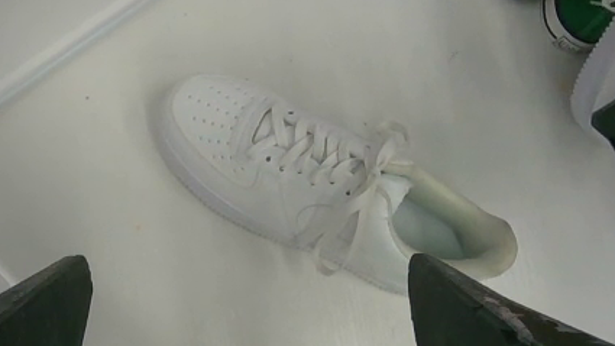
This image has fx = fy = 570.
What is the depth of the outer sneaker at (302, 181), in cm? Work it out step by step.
Real span ≈ 28.1 cm
Endpoints: (158, 137), (515, 248)
Span in pixels = √((515 - 158)² + (248 - 137)²) = 374 px
Depth = focal length × real span / span in pixels = 570 × 28.1 / 374 = 42.8 cm
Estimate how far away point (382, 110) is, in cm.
51.2
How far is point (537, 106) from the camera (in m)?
0.532
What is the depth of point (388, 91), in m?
0.516
